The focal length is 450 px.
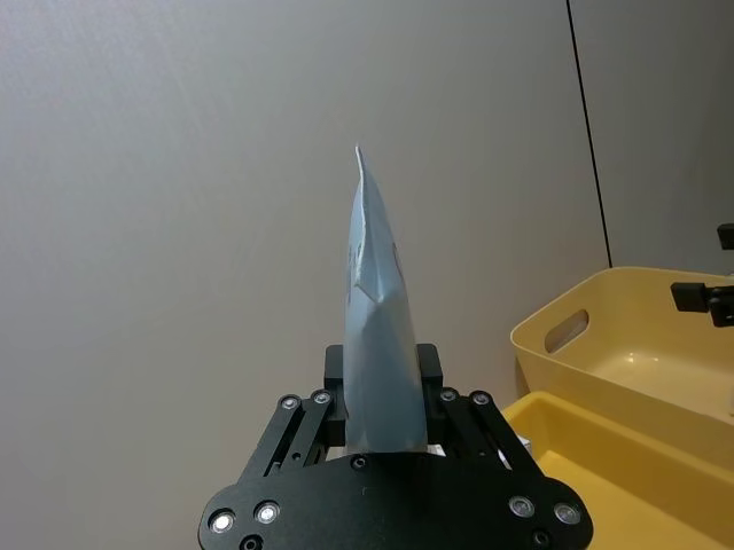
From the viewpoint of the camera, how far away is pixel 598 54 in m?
0.487

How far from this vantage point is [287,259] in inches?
14.90

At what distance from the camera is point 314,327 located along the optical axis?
39.9 cm

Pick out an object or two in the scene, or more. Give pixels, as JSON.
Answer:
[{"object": "tube", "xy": [376, 328]}]

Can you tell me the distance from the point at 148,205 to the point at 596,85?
474 millimetres

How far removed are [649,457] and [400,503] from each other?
354mm

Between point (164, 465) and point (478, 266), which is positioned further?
point (478, 266)

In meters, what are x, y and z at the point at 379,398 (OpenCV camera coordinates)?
(0.004, 0.036, 0.132)

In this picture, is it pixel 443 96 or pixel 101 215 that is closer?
pixel 101 215

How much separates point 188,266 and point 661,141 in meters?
0.566

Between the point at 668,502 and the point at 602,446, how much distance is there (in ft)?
0.197

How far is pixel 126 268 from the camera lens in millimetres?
329

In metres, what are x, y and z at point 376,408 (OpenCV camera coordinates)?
(0.003, 0.039, 0.133)

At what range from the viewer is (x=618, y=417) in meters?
0.383

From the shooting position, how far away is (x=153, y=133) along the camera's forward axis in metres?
0.322

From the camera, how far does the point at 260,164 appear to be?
0.357 meters

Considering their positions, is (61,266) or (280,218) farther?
(280,218)

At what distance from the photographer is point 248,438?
390mm
